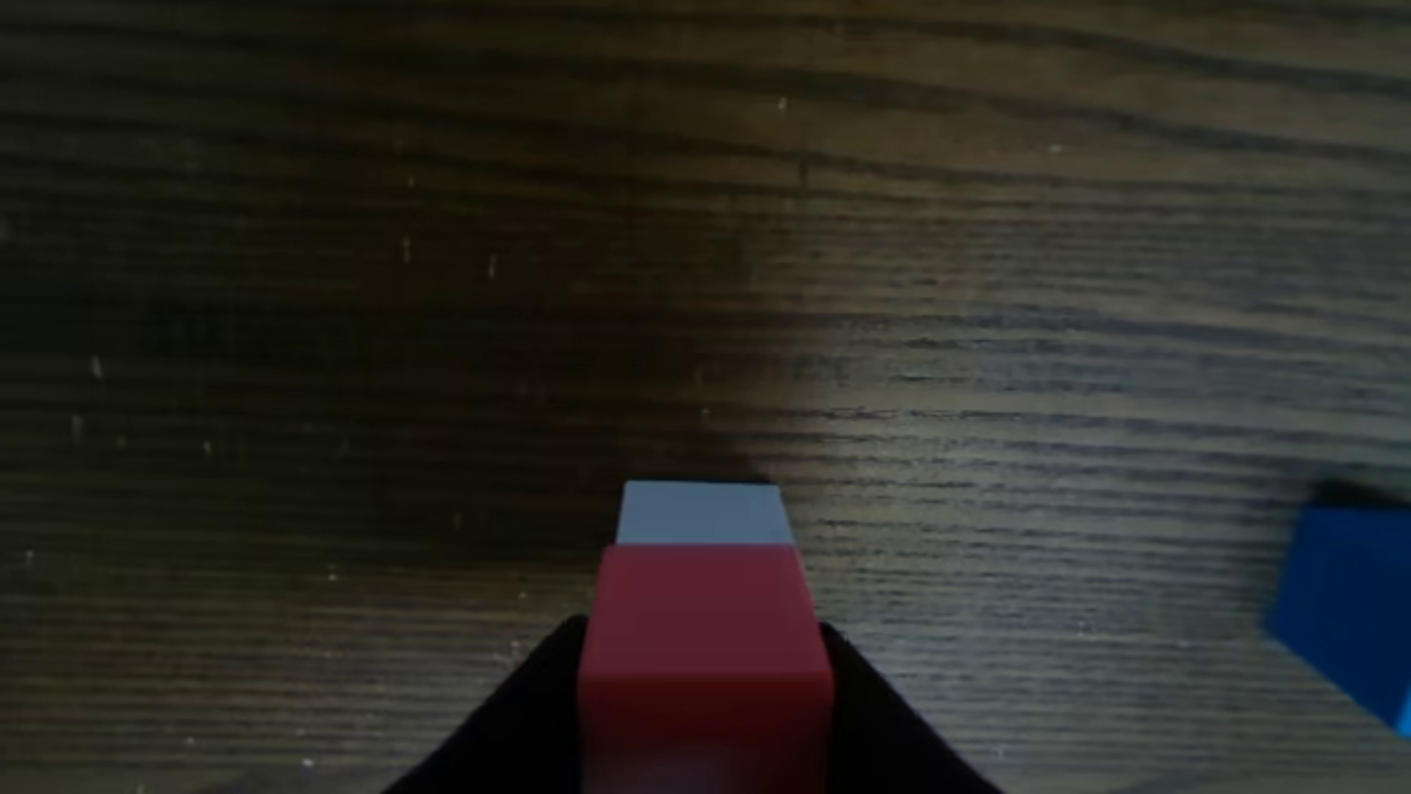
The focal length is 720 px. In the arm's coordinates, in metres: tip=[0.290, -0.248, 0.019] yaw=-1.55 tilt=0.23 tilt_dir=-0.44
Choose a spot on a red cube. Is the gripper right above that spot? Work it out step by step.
Red cube: pixel (706, 649)
Where the gripper would land: (685, 559)
Error right in the image: about 0.000 m
Error up in the image: about 0.016 m (as if seen from straight overhead; perspective puts the point's pixel below the landing spot)
Image right, in the arm's axes = (cos(yaw), sin(yaw)) = (cos(-1.55), sin(-1.55)) = (0.021, -1.000)
Image up, in the arm's axes = (-sin(yaw), cos(yaw)) = (1.000, 0.021)
Move = error right * image right + error up * image up = 0.000 * (0.021, -1.000) + 0.016 * (1.000, 0.021) = (0.016, 0.000) m
Target = tip + move = (0.290, -0.248) + (0.016, 0.000) = (0.306, -0.248) m
Length of the move = sqrt(0.016^2 + 0.000^2) = 0.016 m
Lined up (within 0.02 m)? 0.016 < 0.02, so yes
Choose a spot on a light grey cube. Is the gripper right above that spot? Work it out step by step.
Light grey cube: pixel (704, 514)
Where the gripper would land: (685, 559)
Error right in the image: about 0.002 m
Error up in the image: about 0.014 m
Image right, in the arm's axes = (cos(yaw), sin(yaw)) = (cos(-1.55), sin(-1.55)) = (0.021, -1.000)
Image up, in the arm's axes = (-sin(yaw), cos(yaw)) = (1.000, 0.021)
Move = error right * image right + error up * image up = 0.002 * (0.021, -1.000) + 0.014 * (1.000, 0.021) = (0.014, -0.002) m
Target = tip + move = (0.290, -0.248) + (0.014, -0.002) = (0.304, -0.250) m
Length of the move = sqrt(0.014^2 + (-0.002)^2) = 0.014 m
Lined up (within 0.02 m)? 0.014 < 0.02, so yes
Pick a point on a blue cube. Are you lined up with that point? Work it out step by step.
Blue cube: pixel (1345, 629)
Where the gripper would land: (685, 559)
Error right in the image: about 0.108 m
Error up in the image: about -0.006 m
Image right, in the arm's axes = (cos(yaw), sin(yaw)) = (cos(-1.55), sin(-1.55)) = (0.021, -1.000)
Image up, in the arm's axes = (-sin(yaw), cos(yaw)) = (1.000, 0.021)
Move = error right * image right + error up * image up = 0.108 * (0.021, -1.000) + (-0.006) * (1.000, 0.021) = (-0.004, -0.108) m
Target = tip + move = (0.290, -0.248) + (-0.004, -0.108) = (0.286, -0.356) m
Length of the move = sqrt((-0.004)^2 + (-0.108)^2) = 0.108 m
Lined up (within 0.02 m)? 0.108 >= 0.02, so no
